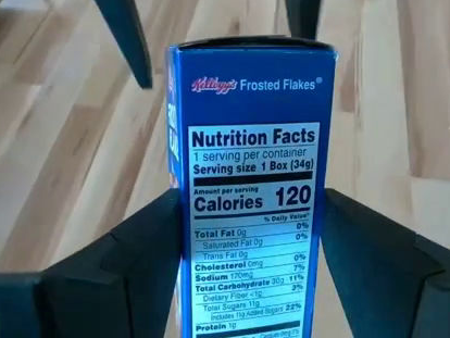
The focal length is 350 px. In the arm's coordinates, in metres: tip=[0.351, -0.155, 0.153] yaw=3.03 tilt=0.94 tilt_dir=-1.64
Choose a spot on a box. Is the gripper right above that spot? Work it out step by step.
Box: pixel (249, 180)
Going straight down, the gripper lands at: (256, 206)
Gap right in the image: about -0.002 m
Gap up in the image: about 0.001 m
Image right, in the arm's axes = (cos(yaw), sin(yaw)) = (cos(3.03), sin(3.03)) = (-0.994, 0.111)
Image up, in the arm's axes = (-sin(yaw), cos(yaw)) = (-0.111, -0.994)
Move = gap right * image right + gap up * image up = -0.002 * (-0.994, 0.111) + 0.001 * (-0.111, -0.994) = (0.002, -0.001) m
New position = tip + move = (0.351, -0.155) + (0.002, -0.001) = (0.353, -0.156) m
Distance to move = sqrt(0.002^2 + (-0.001)^2) = 0.002 m
Lined up (within 0.02 m)? 0.002 < 0.02, so yes
